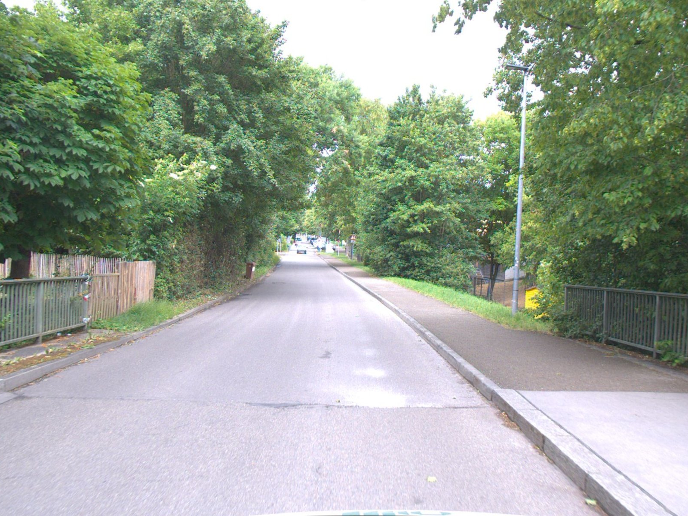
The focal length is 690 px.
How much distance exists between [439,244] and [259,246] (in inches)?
454

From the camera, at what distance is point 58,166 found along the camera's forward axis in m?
11.4

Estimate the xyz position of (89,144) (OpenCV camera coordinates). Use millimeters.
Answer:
(-4258, -1803, 11697)

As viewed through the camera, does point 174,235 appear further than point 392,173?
No

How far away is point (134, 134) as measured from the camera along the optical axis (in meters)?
13.3

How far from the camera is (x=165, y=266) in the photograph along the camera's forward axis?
18646 mm

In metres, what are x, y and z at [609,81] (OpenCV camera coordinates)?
(3.73, -2.36, 9.65)

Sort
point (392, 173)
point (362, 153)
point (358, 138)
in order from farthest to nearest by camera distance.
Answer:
point (358, 138) → point (362, 153) → point (392, 173)

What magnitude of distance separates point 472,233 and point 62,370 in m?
43.6

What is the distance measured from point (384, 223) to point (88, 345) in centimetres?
3521

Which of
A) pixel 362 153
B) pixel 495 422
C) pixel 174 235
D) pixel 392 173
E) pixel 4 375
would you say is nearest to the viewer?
pixel 495 422

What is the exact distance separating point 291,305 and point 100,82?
12473mm

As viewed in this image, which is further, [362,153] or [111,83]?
[362,153]

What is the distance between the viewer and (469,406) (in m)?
7.47

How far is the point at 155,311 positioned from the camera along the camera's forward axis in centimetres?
1575

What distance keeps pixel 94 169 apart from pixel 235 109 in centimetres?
1191

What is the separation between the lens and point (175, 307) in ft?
61.2

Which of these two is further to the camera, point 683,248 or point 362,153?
point 362,153

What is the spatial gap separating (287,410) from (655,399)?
12.7 ft

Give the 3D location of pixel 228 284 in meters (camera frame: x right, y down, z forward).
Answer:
(-4.88, 1.08, 29.60)

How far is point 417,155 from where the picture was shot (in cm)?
4465

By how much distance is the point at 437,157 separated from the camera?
4929cm

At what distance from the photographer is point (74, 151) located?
449 inches
